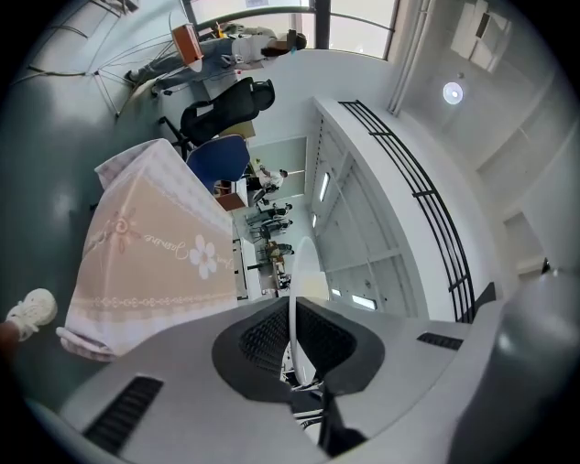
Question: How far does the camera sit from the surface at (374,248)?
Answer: In camera coordinates, the surface at (374,248) has a depth of 7.9 feet.

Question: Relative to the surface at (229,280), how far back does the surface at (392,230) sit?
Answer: Seen from the camera, the surface at (392,230) lies further off than the surface at (229,280) by about 2.9 feet.

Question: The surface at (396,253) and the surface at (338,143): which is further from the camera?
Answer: When the surface at (396,253) and the surface at (338,143) are compared by camera distance, the farther is the surface at (338,143).

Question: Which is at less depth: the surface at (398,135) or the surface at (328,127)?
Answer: For the surface at (398,135) versus the surface at (328,127), closer to the camera is the surface at (398,135).

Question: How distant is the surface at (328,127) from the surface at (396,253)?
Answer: The actual distance between the surface at (396,253) and the surface at (328,127) is close to 10.7 feet.

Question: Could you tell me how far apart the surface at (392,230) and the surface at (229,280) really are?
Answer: The straight-line distance between the surface at (392,230) and the surface at (229,280) is 6.1 feet.

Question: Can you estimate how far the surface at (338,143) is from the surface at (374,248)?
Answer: From the surface at (374,248) to the surface at (338,143) it is 8.0 feet.

